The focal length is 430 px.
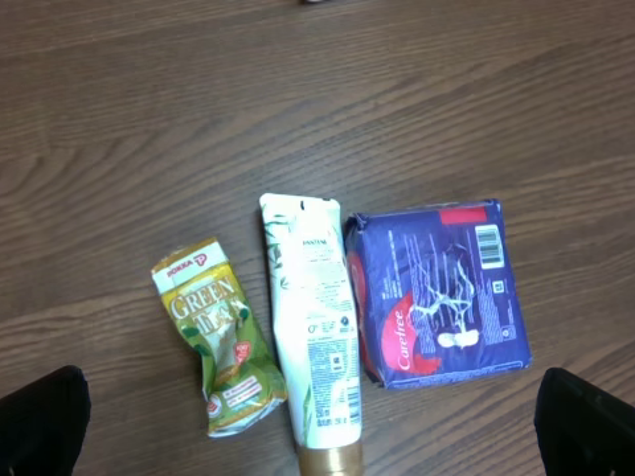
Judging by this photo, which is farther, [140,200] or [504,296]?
[140,200]

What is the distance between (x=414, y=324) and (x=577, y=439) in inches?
9.06

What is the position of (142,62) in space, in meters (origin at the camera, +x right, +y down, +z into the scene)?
(-0.151, -0.151, 0.363)

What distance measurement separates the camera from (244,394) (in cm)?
27.8

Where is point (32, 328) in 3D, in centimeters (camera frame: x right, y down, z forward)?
(-21.8, 6.9, 32.0)

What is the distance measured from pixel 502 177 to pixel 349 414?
251 millimetres

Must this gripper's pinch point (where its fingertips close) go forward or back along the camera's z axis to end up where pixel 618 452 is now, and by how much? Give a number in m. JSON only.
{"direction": "back", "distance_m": 0.026}

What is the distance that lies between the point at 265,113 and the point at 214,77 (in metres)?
0.054

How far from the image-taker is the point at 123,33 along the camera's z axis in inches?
14.37

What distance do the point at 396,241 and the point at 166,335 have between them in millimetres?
192

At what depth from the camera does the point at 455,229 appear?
32.2cm

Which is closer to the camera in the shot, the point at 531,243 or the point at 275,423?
the point at 275,423

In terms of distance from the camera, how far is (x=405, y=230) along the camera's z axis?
31.7cm

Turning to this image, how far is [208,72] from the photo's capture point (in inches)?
14.61

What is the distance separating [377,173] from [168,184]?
0.178 metres

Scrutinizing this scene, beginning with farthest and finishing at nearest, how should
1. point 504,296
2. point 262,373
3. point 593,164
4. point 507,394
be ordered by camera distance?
point 593,164
point 507,394
point 504,296
point 262,373

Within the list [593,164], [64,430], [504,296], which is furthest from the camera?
[593,164]

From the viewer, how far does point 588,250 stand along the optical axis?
0.400m

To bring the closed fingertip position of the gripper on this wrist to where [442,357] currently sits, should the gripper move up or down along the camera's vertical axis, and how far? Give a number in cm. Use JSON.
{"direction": "down", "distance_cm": 5.1}

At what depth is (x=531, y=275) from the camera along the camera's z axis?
0.388 metres

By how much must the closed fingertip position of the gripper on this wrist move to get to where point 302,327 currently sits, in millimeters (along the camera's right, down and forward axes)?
(-8, 32, 222)

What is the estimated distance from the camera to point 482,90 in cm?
40.8

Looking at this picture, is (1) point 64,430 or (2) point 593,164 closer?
(1) point 64,430

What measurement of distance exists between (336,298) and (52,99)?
0.284 meters

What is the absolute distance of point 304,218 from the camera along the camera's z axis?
1.097ft

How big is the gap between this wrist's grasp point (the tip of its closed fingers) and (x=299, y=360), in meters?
0.226

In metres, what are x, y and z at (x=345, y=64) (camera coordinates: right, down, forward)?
(0.026, -0.158, 0.391)
